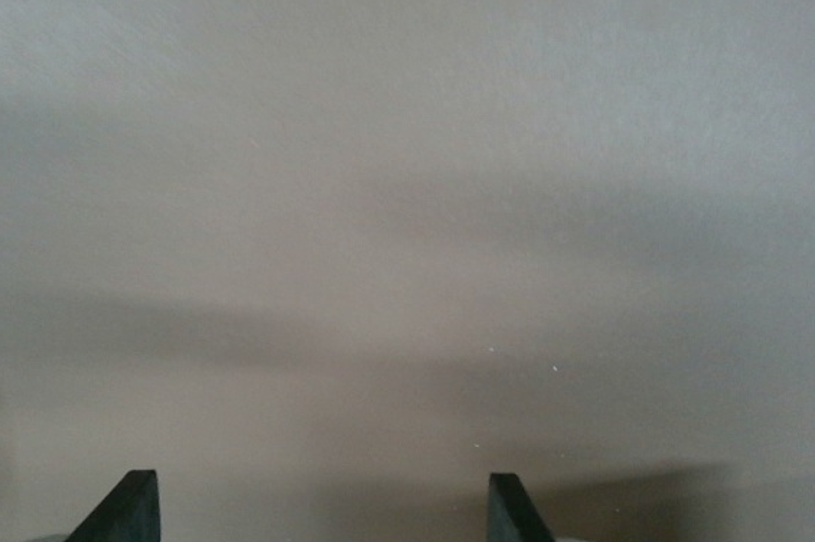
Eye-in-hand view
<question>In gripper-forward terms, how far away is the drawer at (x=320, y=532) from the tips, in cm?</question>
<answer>14.6</answer>
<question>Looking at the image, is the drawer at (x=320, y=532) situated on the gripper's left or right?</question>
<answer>left</answer>
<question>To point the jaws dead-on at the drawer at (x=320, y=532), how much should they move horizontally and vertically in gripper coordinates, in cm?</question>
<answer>left by 1.1 and down by 8.8</answer>
